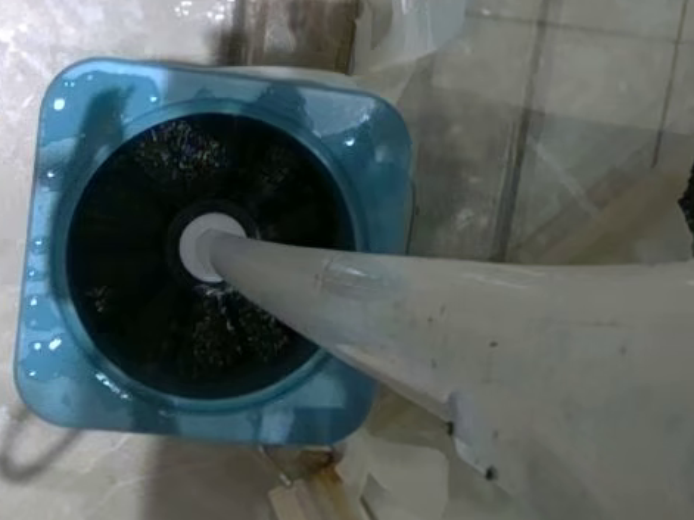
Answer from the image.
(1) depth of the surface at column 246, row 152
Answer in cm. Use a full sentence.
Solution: The surface at column 246, row 152 appears at a camera distance of 26.2 centimeters.
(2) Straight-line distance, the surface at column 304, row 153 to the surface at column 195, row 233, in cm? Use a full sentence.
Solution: A string stretched from the surface at column 304, row 153 to the surface at column 195, row 233 would measure 3.8 centimeters.
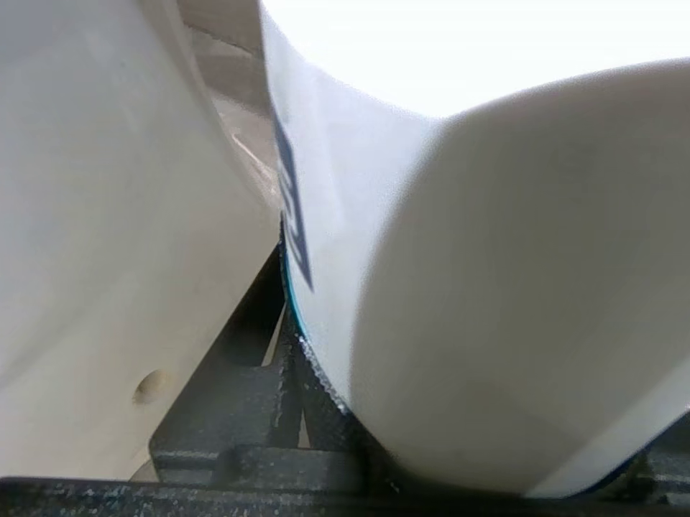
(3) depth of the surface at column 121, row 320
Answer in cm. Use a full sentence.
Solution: The surface at column 121, row 320 appears at a camera distance of 22.3 centimeters.
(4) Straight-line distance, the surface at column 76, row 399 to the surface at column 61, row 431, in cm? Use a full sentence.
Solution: A string stretched from the surface at column 76, row 399 to the surface at column 61, row 431 would measure 1.4 centimeters.
